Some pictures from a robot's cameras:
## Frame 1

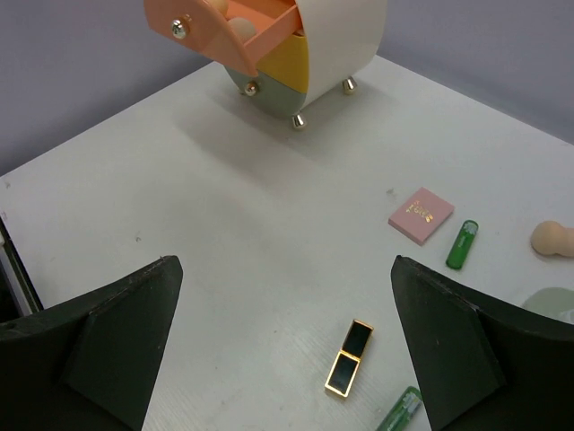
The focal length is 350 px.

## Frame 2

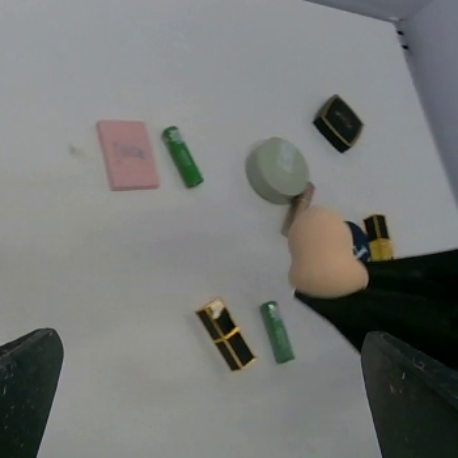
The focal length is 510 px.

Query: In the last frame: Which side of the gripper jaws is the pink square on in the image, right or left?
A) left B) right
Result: A) left
